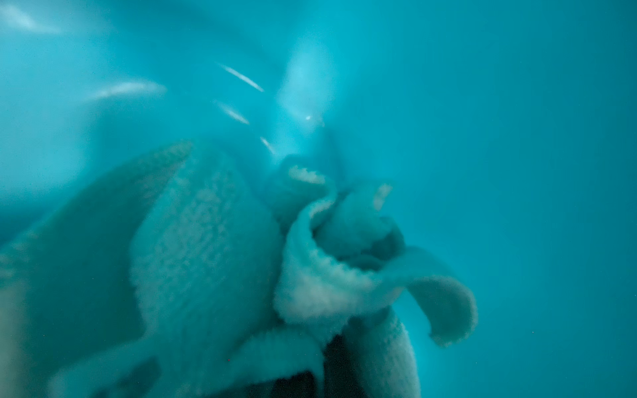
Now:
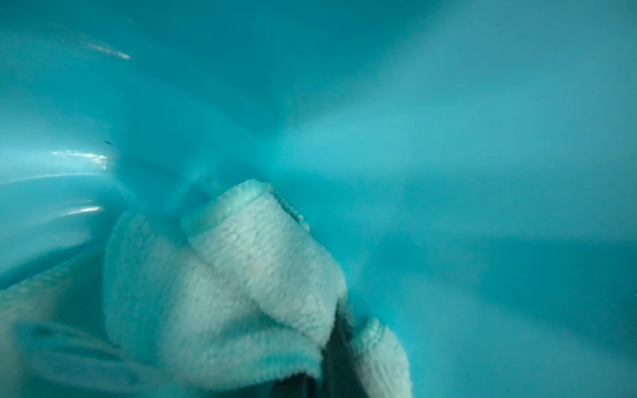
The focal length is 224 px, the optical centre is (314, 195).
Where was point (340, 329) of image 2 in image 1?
moved
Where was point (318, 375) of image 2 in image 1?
moved
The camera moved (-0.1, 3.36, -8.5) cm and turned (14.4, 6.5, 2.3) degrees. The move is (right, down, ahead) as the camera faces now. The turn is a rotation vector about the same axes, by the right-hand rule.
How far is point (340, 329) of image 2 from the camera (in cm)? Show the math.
Same point in image 1: it moved, so can't triangulate
Depth by eye ≈ 7.4 cm
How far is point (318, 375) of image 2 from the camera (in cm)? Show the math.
Same point in image 1: it moved, so can't triangulate
Depth by eye ≈ 6.1 cm
